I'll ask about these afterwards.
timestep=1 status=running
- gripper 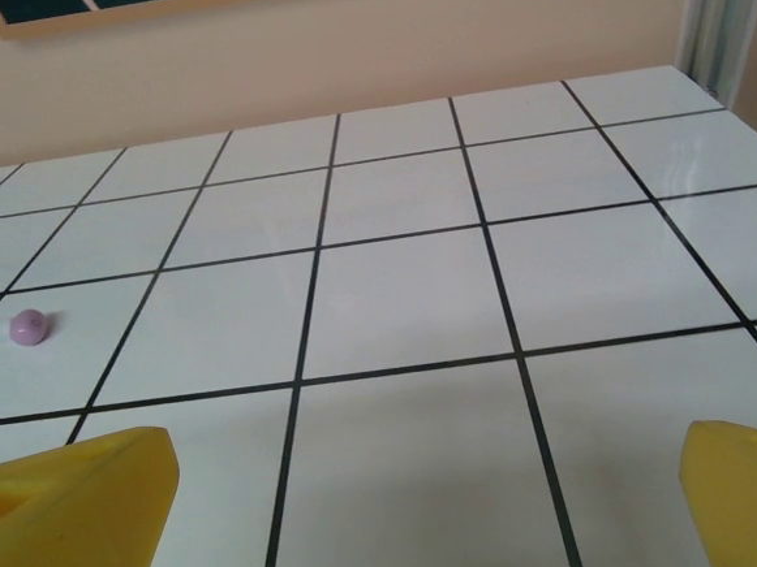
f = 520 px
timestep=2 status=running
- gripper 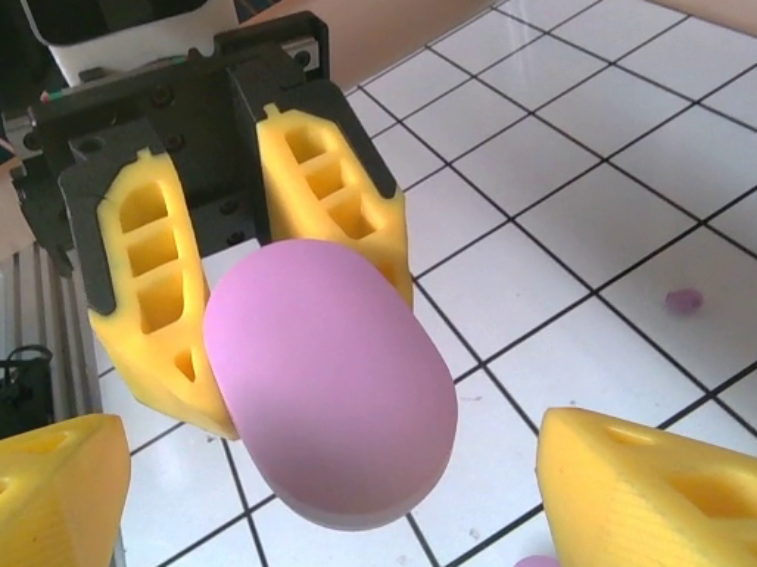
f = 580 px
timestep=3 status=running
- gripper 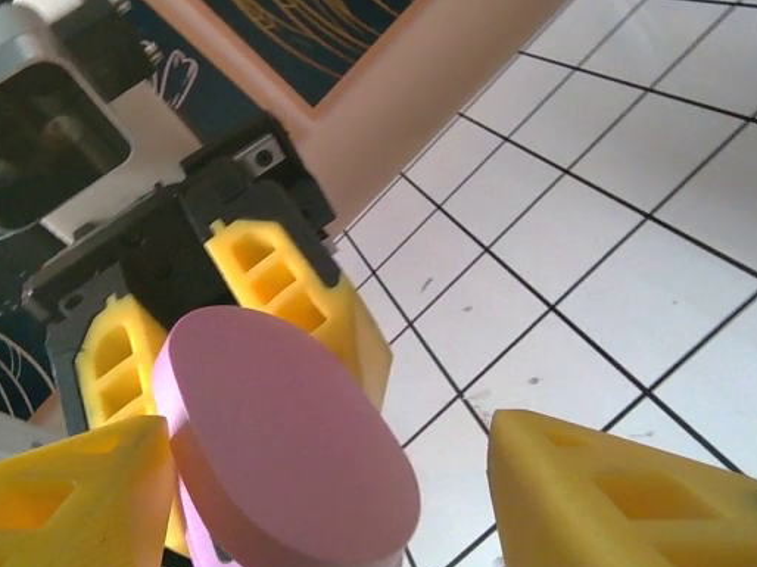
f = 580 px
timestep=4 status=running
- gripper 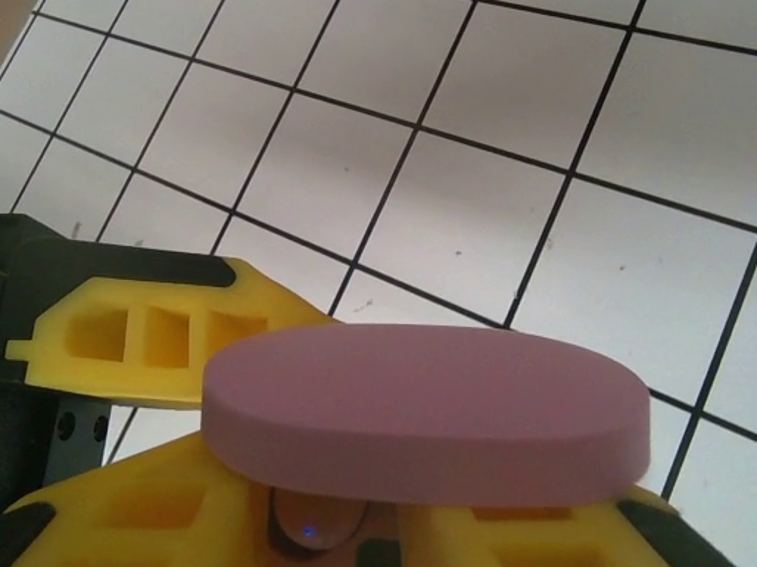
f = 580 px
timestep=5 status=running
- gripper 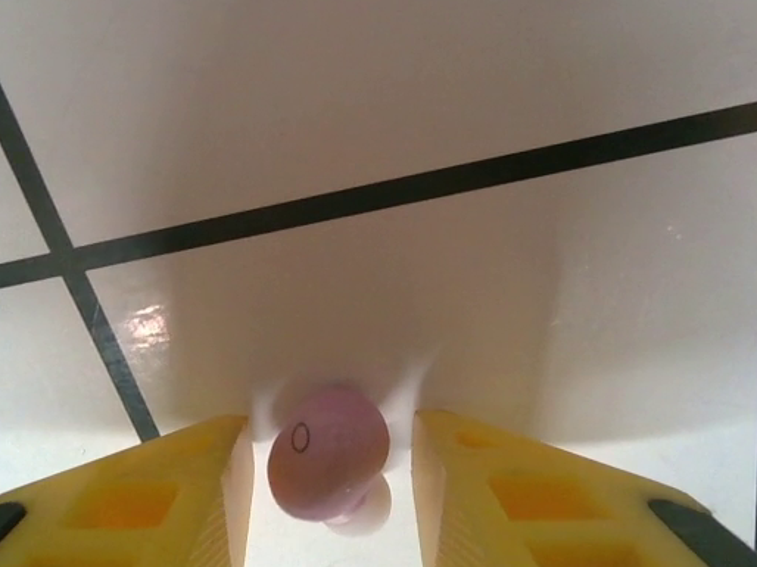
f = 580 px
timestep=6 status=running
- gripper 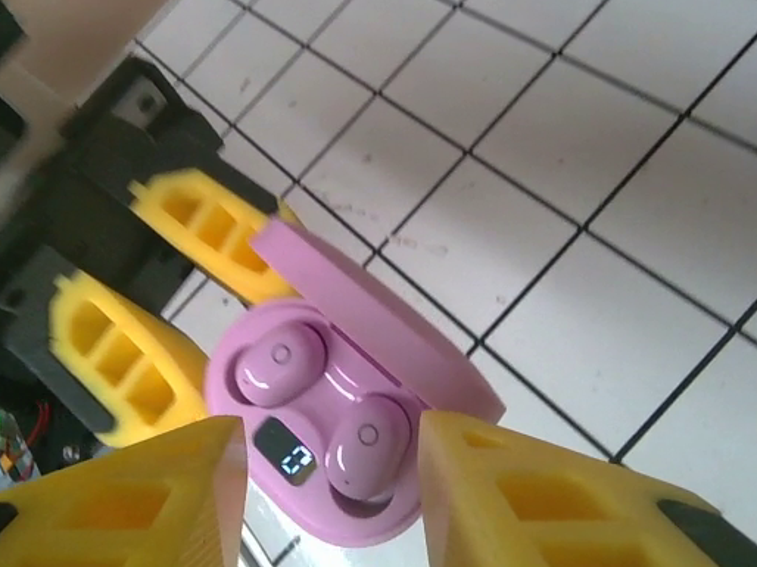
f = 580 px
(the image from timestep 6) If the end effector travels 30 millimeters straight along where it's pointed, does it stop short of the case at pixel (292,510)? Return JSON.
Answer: {"result": false}
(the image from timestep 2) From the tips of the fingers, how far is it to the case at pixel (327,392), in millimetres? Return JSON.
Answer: {"result_mm": 11}
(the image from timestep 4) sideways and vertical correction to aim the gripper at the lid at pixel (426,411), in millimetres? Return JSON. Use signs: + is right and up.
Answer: {"right_mm": 11, "up_mm": 22}
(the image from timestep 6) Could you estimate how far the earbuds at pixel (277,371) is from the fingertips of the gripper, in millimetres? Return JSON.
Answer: {"result_mm": 34}
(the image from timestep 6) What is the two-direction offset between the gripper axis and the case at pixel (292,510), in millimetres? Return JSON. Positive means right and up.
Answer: {"right_mm": -8, "up_mm": -36}
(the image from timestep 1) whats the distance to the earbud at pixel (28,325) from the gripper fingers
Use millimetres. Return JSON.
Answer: {"result_mm": 274}
